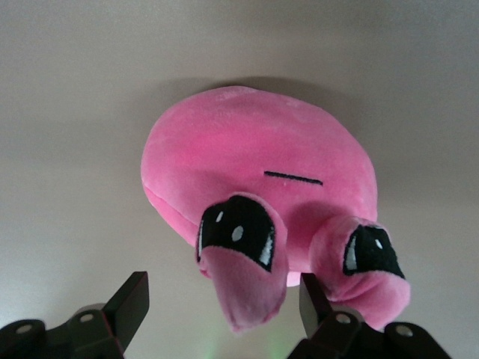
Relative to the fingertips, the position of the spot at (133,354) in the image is lower.
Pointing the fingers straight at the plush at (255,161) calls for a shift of 1.8 centimeters to the right and 7.4 centimeters up.
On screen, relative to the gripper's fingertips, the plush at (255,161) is higher.
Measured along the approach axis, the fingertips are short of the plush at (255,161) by 1.0 centimeters.
